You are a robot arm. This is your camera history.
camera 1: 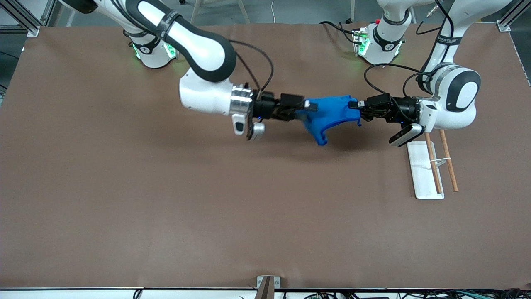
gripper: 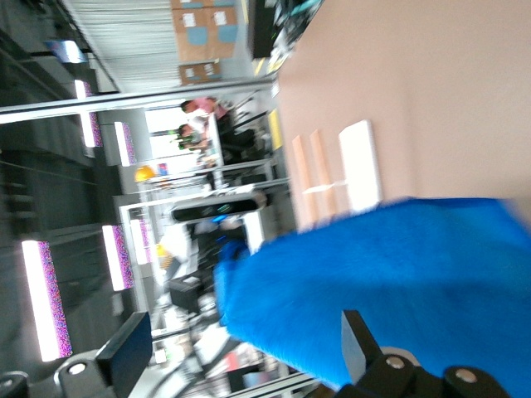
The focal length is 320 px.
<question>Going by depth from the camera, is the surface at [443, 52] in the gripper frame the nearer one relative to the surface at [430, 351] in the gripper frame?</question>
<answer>nope</answer>
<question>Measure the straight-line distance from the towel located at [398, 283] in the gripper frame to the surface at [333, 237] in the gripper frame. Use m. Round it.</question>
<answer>0.06 m</answer>
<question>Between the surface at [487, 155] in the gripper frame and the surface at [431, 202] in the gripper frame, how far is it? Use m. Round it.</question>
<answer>0.18 m</answer>
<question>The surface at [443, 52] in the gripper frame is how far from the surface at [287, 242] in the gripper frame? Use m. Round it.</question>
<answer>0.36 m</answer>
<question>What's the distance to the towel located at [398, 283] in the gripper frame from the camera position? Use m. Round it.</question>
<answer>0.22 m</answer>
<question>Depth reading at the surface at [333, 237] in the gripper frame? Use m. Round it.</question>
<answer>0.25 m</answer>
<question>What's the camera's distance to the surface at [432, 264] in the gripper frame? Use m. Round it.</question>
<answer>0.23 m</answer>
